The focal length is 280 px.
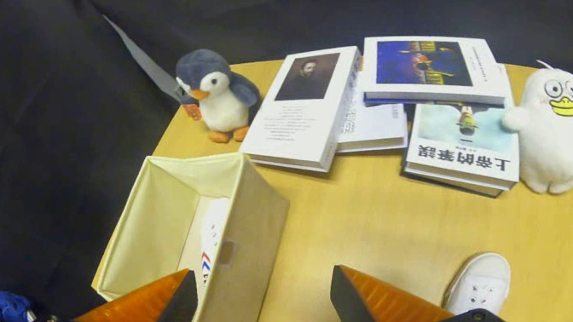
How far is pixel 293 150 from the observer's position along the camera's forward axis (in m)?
0.414

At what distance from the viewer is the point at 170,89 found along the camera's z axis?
1064mm

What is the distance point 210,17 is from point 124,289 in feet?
2.470

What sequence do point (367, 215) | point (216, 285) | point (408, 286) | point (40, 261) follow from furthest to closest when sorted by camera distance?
point (40, 261), point (367, 215), point (408, 286), point (216, 285)

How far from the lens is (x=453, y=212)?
1.146 feet

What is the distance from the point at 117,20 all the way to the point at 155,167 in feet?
2.442

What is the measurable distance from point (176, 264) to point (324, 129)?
383mm

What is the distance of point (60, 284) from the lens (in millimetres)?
687

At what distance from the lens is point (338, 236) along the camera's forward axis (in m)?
0.405

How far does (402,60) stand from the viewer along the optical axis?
413 mm

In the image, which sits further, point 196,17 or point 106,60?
point 106,60

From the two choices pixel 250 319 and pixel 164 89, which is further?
pixel 164 89

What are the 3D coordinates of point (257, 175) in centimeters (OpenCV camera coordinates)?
(-3.8, 2.2, 35.8)

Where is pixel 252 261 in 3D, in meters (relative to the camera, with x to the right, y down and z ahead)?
(-0.044, 0.156, 0.353)

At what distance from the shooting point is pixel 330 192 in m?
0.447

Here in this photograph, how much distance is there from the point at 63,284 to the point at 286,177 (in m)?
0.988

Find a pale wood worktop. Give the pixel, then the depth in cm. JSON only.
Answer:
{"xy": [390, 229], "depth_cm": 37.8}

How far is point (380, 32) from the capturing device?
1.809ft
